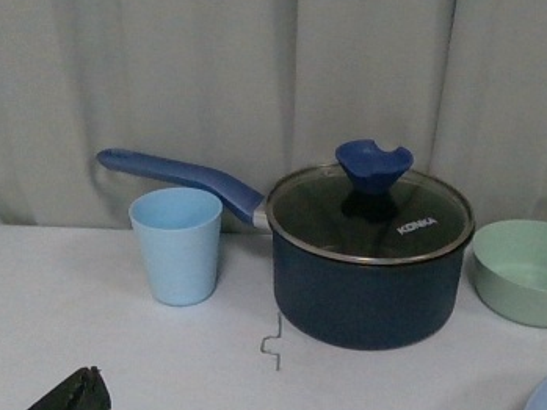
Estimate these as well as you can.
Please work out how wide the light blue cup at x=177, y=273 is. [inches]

Best guess: 2.6 in.

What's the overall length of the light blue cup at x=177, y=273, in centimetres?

close to 10.3 cm

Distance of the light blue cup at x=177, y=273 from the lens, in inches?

Somewhere near 20.7 in.

